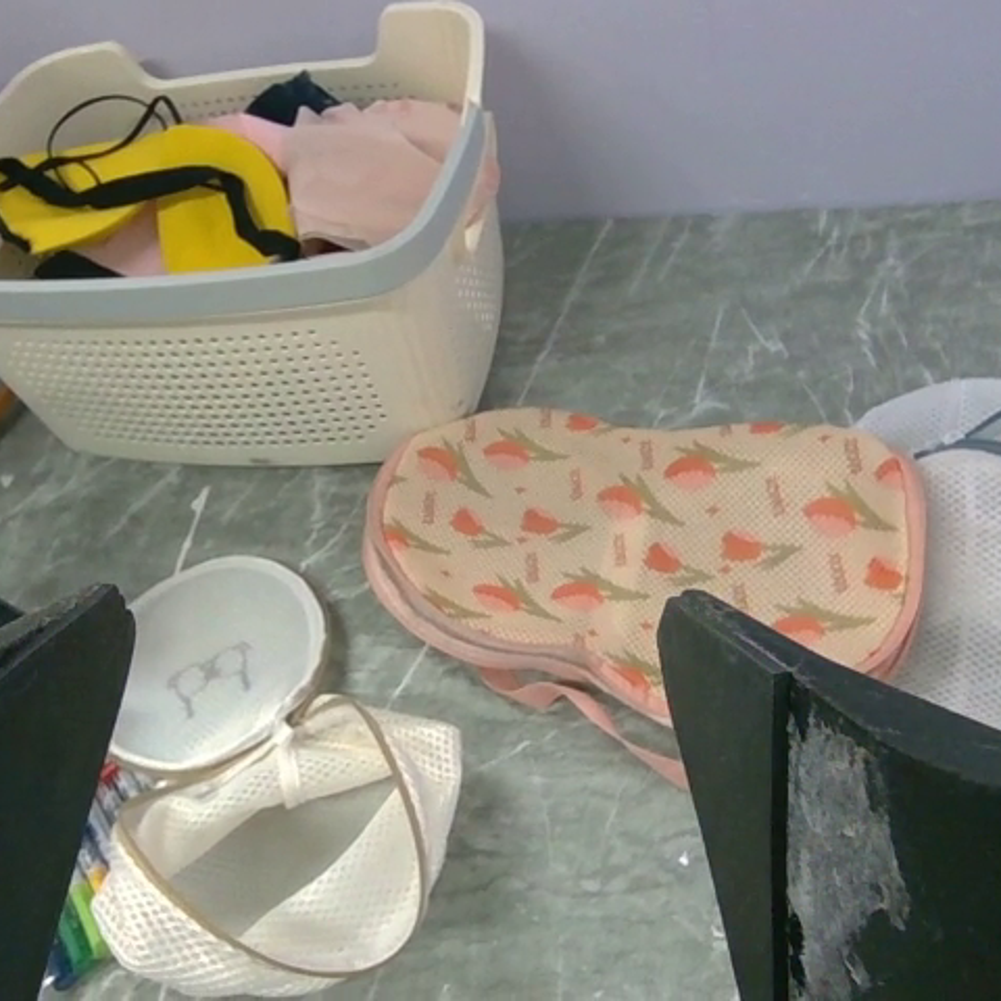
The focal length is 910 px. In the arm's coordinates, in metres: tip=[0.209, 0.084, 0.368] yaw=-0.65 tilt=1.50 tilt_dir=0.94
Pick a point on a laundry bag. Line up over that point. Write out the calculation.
Laundry bag: pixel (555, 516)
Where the gripper would land: (575, 966)
Offset right in the image: about 0.012 m (measured in the arm's xy plane; from this camera angle, the point appears left of the landing spot)
Offset up in the image: about 0.249 m
Image right, in the arm's axes = (cos(yaw), sin(yaw)) = (cos(-0.65), sin(-0.65)) = (0.796, -0.605)
Image up, in the arm's axes = (-sin(yaw), cos(yaw)) = (0.605, 0.796)
Move = offset right * image right + offset up * image up = 0.012 * (0.796, -0.605) + 0.249 * (0.605, 0.796) = (0.160, 0.191) m
Target = tip + move = (0.209, 0.084) + (0.160, 0.191) = (0.369, 0.275) m
Length of the move = sqrt(0.160^2 + 0.191^2) = 0.249 m
Lined up before the move (within 0.02 m)? 0.249 >= 0.02, so no
